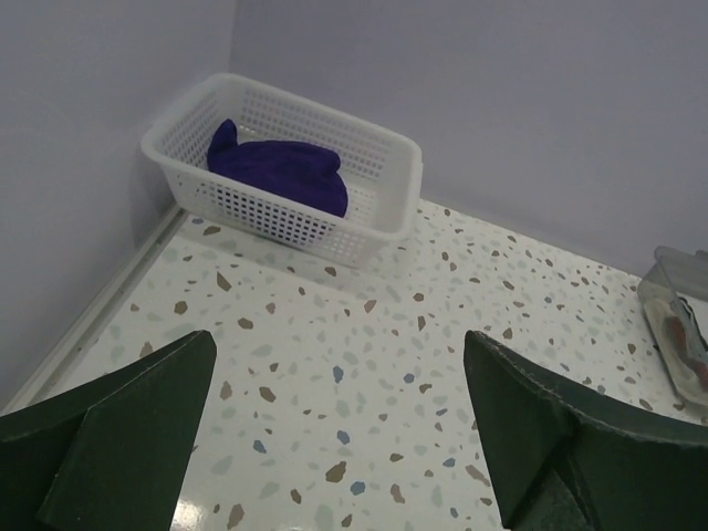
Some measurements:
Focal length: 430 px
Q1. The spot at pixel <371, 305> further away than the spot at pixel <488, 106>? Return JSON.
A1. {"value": false}

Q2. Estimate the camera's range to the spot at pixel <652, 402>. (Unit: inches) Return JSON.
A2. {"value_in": 24.2}

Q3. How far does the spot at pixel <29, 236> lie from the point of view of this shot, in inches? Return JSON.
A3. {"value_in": 14.9}

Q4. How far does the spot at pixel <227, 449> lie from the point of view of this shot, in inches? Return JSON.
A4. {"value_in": 16.1}

